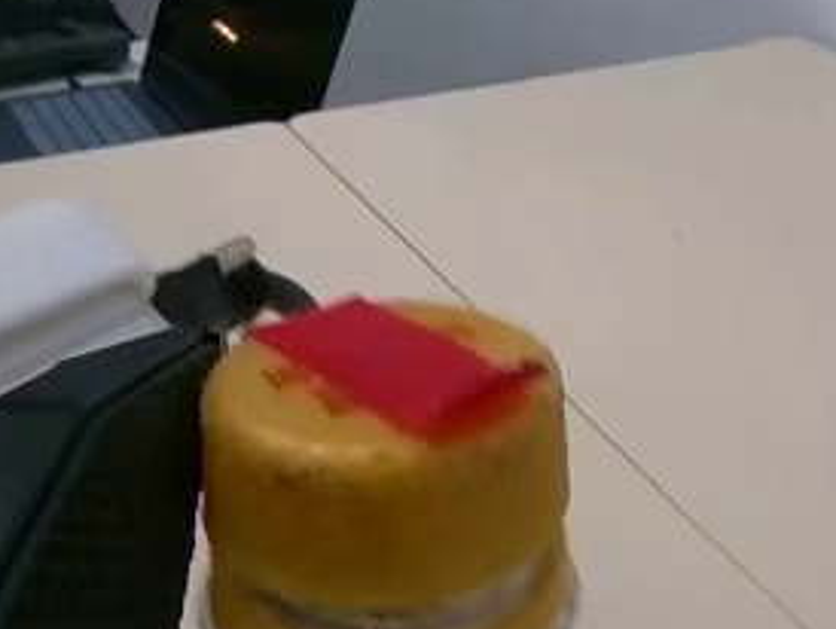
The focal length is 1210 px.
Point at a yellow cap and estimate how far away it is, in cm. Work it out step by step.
Pixel: (392, 569)
Edges: (204, 512), (567, 495)
Size in the image = √((567 - 204)² + (512 - 495)²) = 363 px
Real size ≈ 2.7 cm
Distance from the camera = focal length × real size / size in the image = 1210 × 2.7 / 363 = 9.0 cm
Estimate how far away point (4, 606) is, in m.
0.062
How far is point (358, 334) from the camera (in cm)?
9.6
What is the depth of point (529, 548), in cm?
8.8
